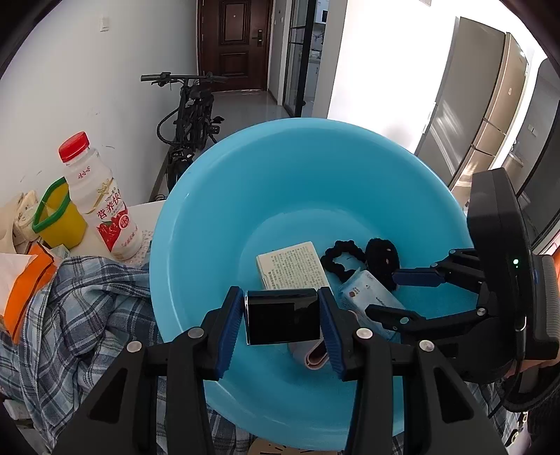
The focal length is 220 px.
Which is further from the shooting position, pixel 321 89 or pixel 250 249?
pixel 321 89

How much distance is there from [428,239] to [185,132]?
1.36 meters

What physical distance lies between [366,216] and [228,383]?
26.1cm

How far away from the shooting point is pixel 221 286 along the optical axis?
0.21m

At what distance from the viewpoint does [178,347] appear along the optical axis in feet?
0.21

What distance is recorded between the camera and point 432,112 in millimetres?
1273

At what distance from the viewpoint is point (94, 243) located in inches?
11.11

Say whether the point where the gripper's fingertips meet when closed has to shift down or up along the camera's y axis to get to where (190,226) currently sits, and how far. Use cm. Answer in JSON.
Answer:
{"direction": "up", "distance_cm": 4.3}

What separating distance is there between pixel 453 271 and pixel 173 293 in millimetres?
214

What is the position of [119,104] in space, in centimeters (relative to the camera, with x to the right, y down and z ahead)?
(-91.1, -75.2, 79.0)

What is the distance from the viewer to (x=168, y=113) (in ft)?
5.57

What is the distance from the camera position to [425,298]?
0.672 ft

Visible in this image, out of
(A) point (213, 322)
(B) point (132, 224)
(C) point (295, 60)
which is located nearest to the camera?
(A) point (213, 322)

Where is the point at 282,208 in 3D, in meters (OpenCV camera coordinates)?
(0.004, -0.037, 0.278)

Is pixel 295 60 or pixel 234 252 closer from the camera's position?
pixel 234 252

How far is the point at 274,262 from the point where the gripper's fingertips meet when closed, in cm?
7.4

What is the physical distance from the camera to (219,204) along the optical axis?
0.661 ft

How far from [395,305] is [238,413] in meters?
0.19

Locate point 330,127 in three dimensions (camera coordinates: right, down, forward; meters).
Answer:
(0.060, -0.128, 0.225)

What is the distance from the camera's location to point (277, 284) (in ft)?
0.64

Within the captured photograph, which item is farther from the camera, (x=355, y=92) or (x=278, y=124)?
(x=355, y=92)

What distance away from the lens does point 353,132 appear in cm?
22.6

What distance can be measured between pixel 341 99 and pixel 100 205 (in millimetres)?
1539

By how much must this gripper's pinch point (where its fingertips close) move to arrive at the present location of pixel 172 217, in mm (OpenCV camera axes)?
(-84, -50, 22)

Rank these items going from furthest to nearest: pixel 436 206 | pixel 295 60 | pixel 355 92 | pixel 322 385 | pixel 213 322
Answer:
1. pixel 295 60
2. pixel 355 92
3. pixel 436 206
4. pixel 322 385
5. pixel 213 322

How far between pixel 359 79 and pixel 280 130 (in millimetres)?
1423

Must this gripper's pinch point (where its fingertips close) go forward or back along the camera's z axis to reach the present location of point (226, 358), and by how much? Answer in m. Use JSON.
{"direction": "back", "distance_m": 0.056}
